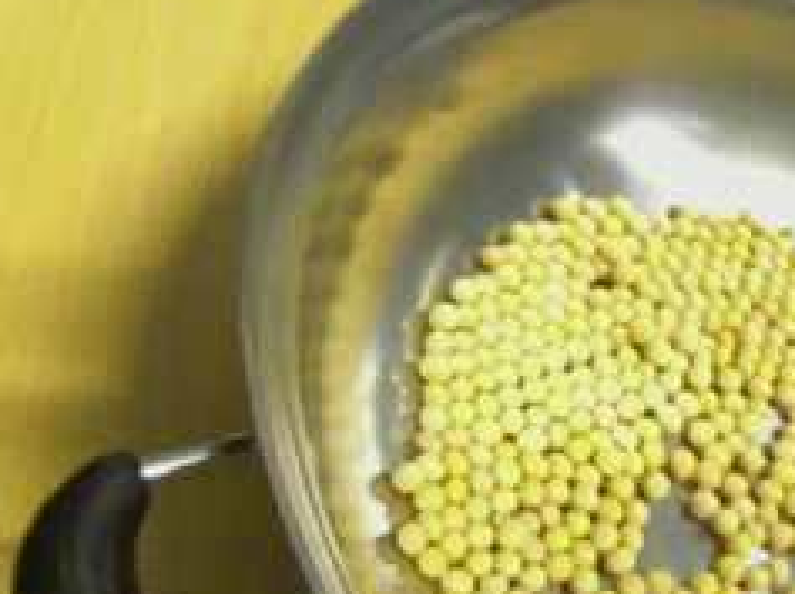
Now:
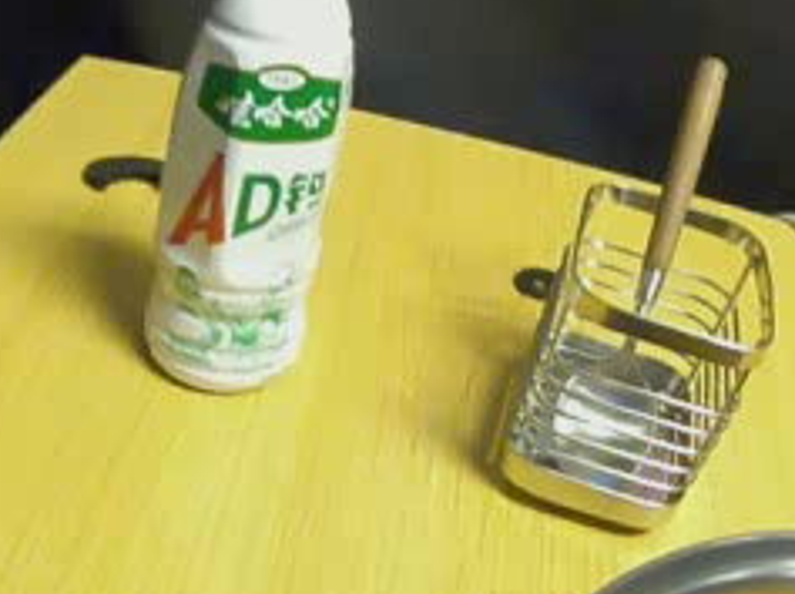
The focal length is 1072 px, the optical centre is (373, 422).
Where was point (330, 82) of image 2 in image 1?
out of view
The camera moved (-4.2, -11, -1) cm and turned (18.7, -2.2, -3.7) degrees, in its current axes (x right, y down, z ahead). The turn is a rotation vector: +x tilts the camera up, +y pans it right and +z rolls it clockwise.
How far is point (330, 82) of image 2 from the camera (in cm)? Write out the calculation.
Match in image 1: out of view, so can't triangulate
Depth by eye ≈ 34.5 cm
